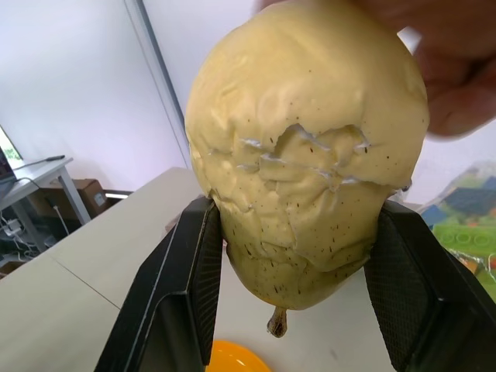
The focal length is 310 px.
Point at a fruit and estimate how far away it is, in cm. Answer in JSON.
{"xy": [305, 154], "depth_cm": 6.5}
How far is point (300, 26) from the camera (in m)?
0.066
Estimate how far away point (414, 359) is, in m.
0.064
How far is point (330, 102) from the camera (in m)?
0.060
